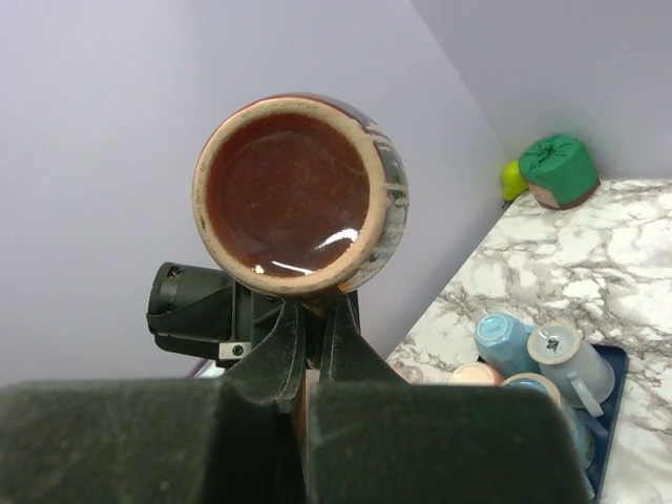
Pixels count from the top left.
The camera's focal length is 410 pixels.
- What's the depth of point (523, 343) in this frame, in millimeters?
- Around 573 mm.
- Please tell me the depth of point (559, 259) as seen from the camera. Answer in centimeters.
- I'd estimate 73.9 cm.
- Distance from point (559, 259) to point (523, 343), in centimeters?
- About 24.6 cm.
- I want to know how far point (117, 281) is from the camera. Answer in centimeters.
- It's about 65.0 cm away.
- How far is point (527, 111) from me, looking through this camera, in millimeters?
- 810 mm from the camera.
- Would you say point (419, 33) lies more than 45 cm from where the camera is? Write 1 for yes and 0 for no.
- 1
